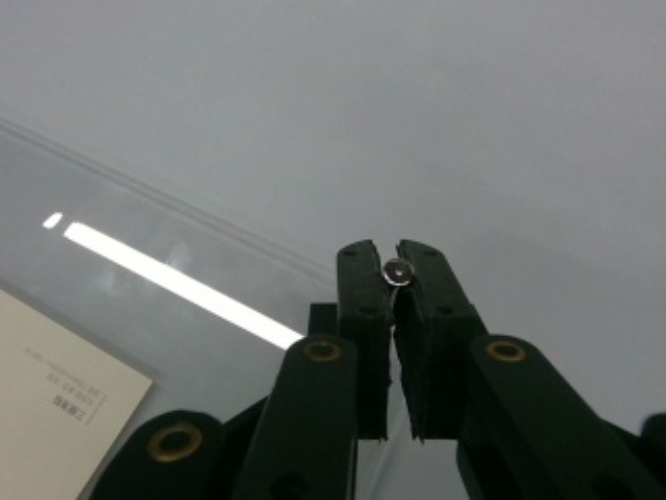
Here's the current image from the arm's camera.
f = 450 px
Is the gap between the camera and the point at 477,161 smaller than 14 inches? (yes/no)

Yes.

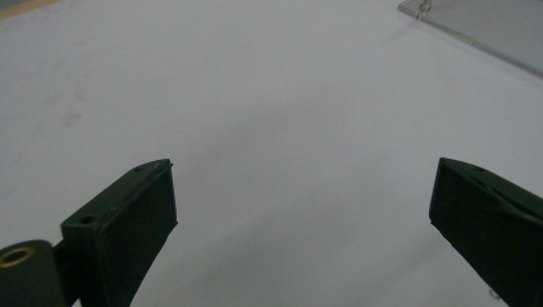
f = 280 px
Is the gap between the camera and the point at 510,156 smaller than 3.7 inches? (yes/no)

No.

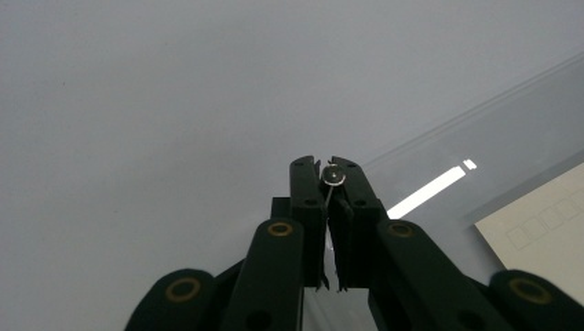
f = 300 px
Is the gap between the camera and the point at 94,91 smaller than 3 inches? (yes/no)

No.

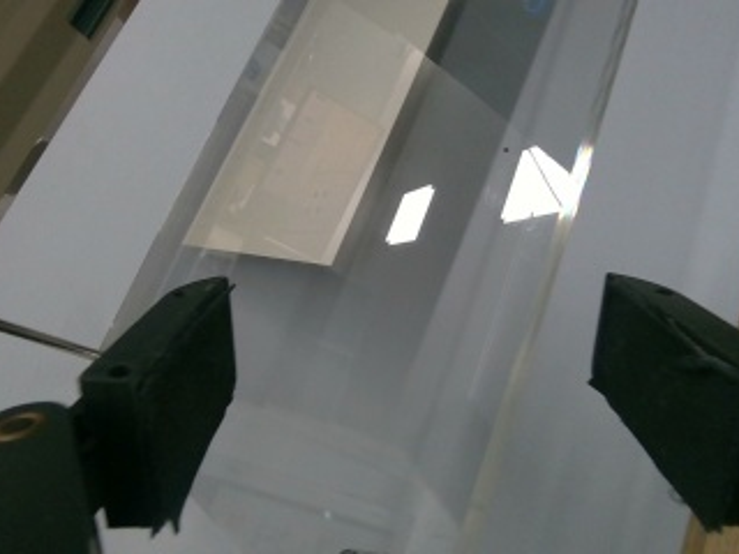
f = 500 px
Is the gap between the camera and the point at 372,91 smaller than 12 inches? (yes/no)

Yes.

